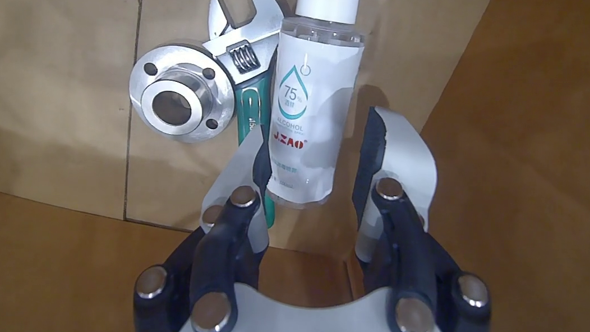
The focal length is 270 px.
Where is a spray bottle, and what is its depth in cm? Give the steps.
Pixel: (320, 49)
Edges: (279, 40), (360, 58)
Size in the image = √((360 − 279)² + (58 − 40)²) = 83 px
Physical size ≈ 3.7 cm
Depth = focal length × physical size ÷ size in the image = 270 × 3.7 ÷ 83 = 12.0 cm
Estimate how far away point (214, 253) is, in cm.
7.1
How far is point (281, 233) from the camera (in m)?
0.207
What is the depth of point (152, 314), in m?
0.063
